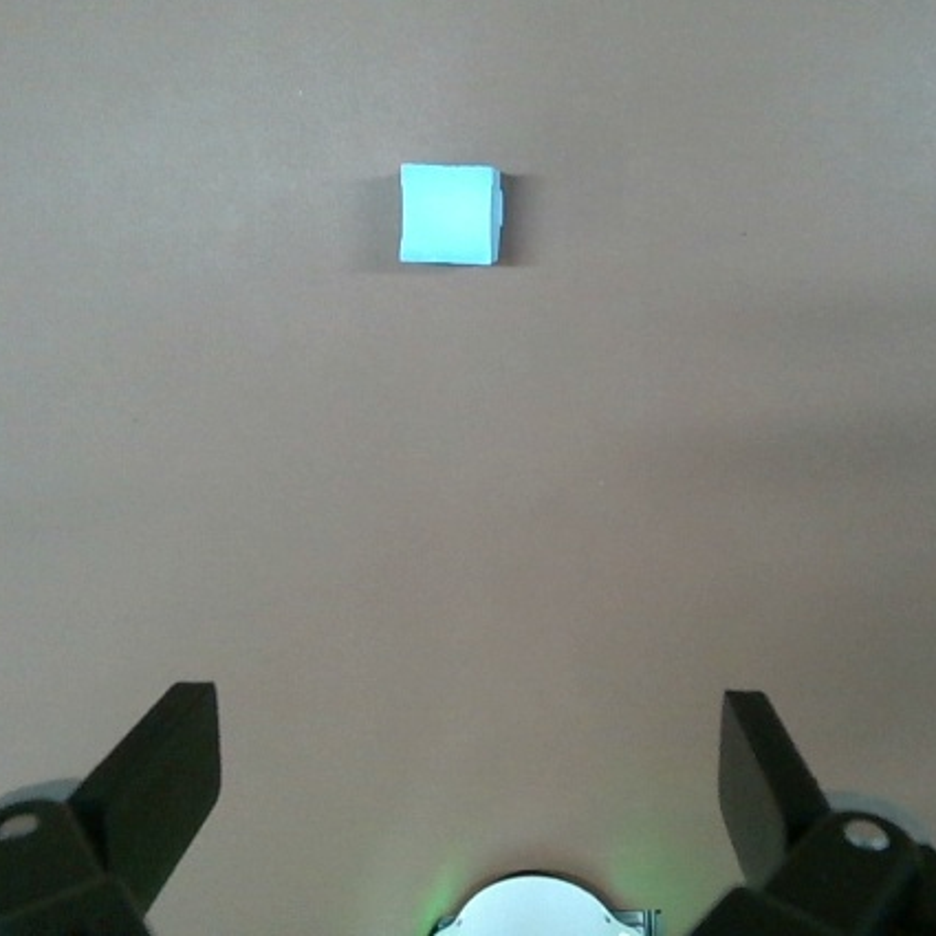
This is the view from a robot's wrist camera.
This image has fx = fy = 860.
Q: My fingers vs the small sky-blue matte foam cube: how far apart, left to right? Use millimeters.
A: left: 36 mm
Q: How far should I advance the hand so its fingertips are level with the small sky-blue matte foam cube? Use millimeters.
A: around 391 mm
